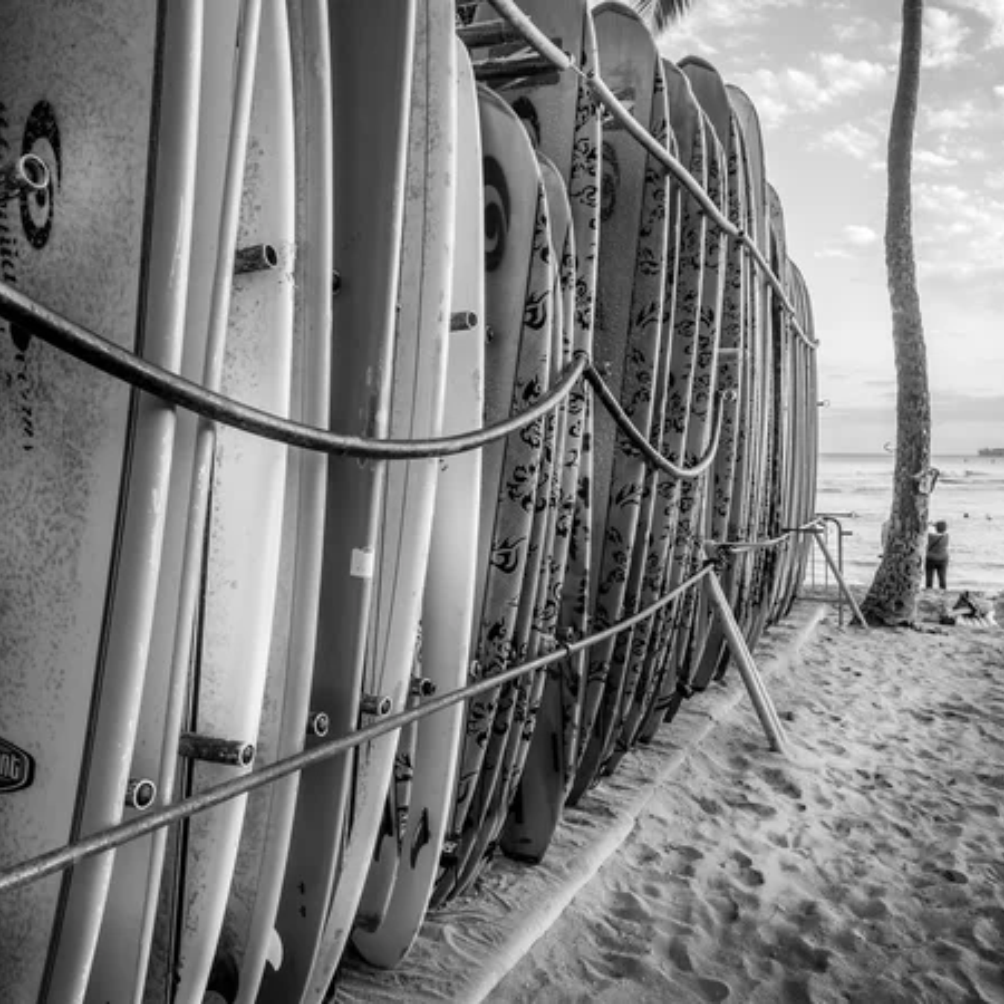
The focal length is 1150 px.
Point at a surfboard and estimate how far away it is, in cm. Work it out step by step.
Position in the image: (445, 572)
Edge pixels: (391, 967), (465, 50)
Span in pixels = √((465 − 391)² + (967 − 50)²) = 920 px
Physical span ≈ 303.7 cm
Depth = focal length × physical span ÷ span in pixels = 1150 × 303.7 ÷ 920 = 379.6 cm
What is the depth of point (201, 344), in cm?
282.1
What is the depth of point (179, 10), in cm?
281.2
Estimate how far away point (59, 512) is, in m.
2.891
